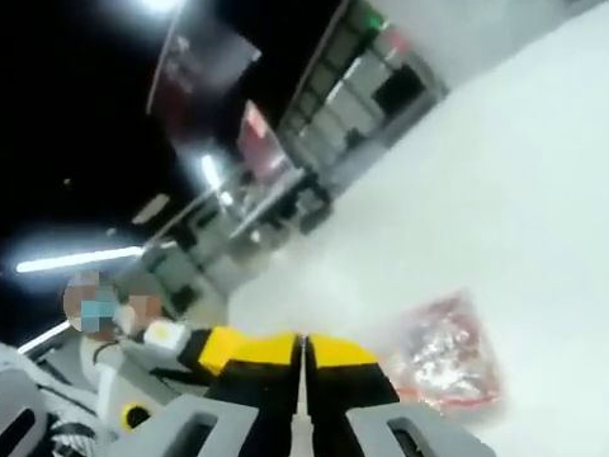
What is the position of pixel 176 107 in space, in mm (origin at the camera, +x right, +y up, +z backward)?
(-452, 426, -807)

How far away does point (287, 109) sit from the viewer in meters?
5.35

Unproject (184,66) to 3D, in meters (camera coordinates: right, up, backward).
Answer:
(-0.378, 0.507, -0.676)

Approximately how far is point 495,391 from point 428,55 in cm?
305.0

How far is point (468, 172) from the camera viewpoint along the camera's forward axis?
0.28m

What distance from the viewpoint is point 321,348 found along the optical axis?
0.10 meters

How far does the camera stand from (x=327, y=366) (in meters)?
0.09

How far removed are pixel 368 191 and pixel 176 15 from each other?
772 mm

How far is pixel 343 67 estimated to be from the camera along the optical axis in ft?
12.97

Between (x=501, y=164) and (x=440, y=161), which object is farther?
(x=440, y=161)

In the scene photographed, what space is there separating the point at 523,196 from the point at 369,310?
16.3 cm

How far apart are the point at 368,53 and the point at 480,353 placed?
4.45 meters

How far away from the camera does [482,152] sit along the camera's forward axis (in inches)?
11.23

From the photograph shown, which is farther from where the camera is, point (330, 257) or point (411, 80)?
point (411, 80)

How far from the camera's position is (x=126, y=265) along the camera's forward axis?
4.74 metres

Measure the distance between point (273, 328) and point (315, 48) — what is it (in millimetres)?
4777

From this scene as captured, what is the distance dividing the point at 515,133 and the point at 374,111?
446.5 centimetres

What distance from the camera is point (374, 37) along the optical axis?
320.8 centimetres

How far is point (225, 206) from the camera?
5473mm

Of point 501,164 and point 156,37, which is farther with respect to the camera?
point 156,37

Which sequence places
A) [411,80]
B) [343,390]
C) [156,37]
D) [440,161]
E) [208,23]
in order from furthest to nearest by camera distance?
[411,80]
[156,37]
[208,23]
[440,161]
[343,390]

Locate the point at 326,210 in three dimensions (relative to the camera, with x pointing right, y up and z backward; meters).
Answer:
(0.057, 0.046, -0.684)

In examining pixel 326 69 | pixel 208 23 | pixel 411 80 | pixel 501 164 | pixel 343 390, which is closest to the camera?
pixel 343 390
